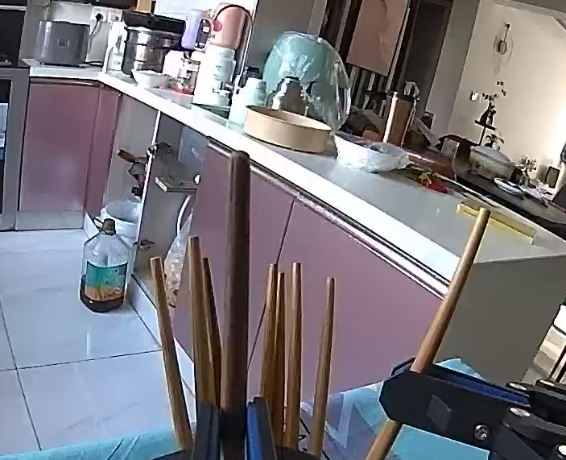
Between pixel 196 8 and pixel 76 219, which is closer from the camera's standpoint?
pixel 196 8

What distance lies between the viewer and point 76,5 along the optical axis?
237.6cm

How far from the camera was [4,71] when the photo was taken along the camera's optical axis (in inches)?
72.93

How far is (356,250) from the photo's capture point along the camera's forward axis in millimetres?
917

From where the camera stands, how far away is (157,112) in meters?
1.66

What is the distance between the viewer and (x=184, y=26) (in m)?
1.97

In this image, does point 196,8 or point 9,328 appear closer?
point 9,328

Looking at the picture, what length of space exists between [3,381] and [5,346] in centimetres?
18.0

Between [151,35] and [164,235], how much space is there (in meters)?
0.85

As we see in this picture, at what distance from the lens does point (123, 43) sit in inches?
79.51

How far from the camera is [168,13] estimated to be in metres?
2.27

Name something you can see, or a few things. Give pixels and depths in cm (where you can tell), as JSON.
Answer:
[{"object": "light wooden chopstick", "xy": [443, 313]}, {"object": "oil bottle", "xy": [105, 276], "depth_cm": 175.1}, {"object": "dark brown chopstick", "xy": [237, 284]}]

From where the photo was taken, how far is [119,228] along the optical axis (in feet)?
6.25

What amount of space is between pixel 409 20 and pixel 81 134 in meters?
2.95

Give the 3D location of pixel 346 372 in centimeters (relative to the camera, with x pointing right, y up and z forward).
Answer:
(12.7, -27.3, 92.9)

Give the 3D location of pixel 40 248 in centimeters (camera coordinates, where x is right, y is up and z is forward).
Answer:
(-110.1, -6.5, 207.3)

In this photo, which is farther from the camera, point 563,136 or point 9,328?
point 563,136

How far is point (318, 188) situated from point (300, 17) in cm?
114.2
